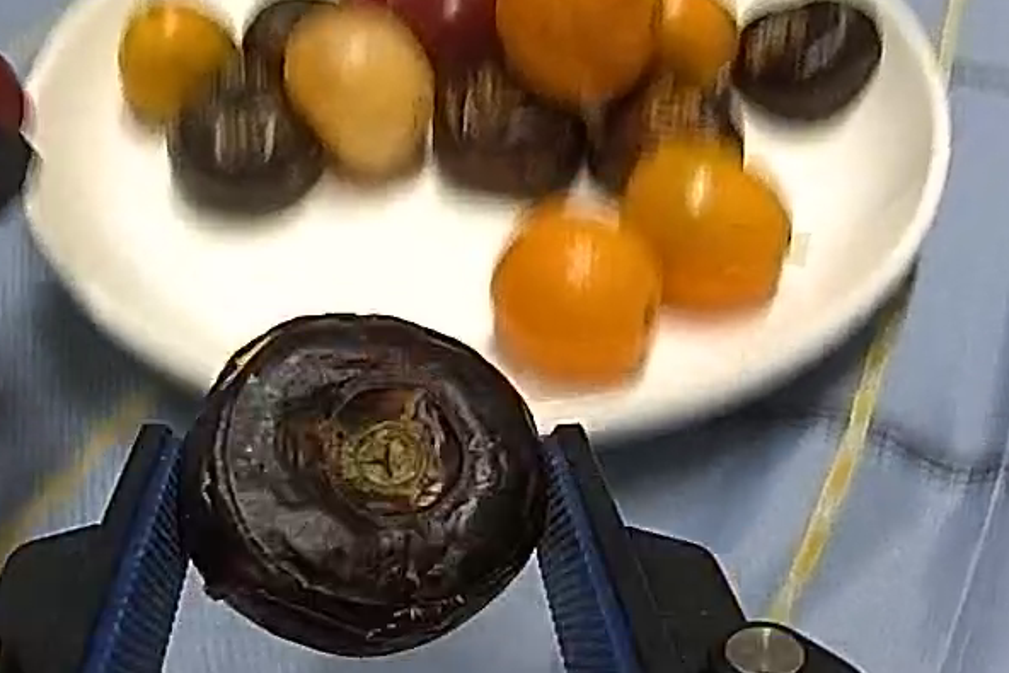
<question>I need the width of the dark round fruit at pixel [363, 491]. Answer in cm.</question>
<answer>Approximately 3.9 cm</answer>
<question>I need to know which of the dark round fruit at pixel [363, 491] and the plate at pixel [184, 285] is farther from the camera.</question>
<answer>The plate</answer>
